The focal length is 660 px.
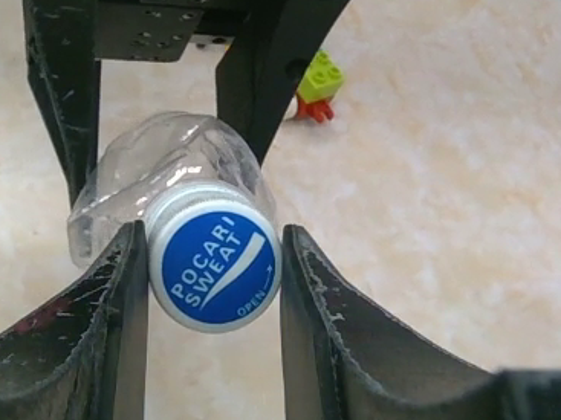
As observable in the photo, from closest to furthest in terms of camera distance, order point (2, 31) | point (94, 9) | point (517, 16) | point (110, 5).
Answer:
point (94, 9) → point (110, 5) → point (2, 31) → point (517, 16)

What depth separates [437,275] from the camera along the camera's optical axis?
0.509m

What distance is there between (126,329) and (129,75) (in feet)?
1.379

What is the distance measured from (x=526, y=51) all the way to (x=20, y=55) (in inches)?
20.99

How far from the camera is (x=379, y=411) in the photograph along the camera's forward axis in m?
0.065

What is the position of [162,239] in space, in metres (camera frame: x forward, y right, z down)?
(0.137, -0.025, 0.006)

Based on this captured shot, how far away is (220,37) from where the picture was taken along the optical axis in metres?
0.248

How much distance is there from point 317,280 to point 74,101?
4.87 inches

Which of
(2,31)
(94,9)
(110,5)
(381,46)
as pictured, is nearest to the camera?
(94,9)

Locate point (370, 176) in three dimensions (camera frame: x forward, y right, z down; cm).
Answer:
(53.7, 7.2, -2.8)

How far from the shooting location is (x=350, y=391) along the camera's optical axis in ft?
0.261

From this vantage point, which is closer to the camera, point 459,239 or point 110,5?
point 110,5

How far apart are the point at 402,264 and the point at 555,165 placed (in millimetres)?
231

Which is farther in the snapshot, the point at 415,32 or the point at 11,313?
the point at 415,32

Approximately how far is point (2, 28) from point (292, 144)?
0.241m

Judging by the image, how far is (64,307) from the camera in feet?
0.321

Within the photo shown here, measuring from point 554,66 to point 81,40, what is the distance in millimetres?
661

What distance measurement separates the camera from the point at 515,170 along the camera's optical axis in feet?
2.004

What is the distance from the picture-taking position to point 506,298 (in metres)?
0.523

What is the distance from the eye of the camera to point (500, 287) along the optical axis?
52.6 cm

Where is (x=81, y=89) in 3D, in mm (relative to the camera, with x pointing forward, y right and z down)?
(202, -63, -38)

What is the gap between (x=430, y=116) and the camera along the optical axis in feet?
1.993

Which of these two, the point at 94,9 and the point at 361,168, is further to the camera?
the point at 361,168
